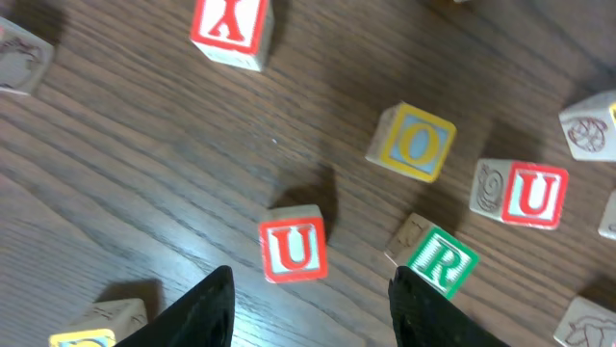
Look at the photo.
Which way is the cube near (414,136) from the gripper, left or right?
Easy: right.

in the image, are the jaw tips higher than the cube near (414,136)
No.

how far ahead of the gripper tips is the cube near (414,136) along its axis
Approx. 68 mm.

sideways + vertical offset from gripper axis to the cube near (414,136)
Move 49 mm to the right and 23 mm up.

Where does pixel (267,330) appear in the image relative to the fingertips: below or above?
Pixel (267,330) appears below the fingertips in the image.

